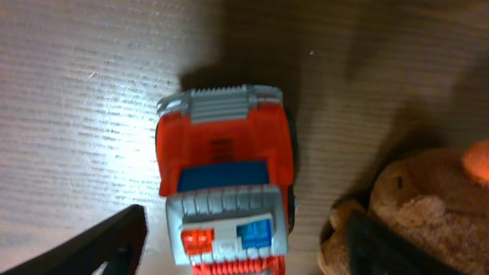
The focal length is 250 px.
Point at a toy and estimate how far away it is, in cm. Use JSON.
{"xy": [226, 136], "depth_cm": 9.5}
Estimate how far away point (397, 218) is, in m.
0.121
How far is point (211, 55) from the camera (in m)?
0.121
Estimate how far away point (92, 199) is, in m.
0.157
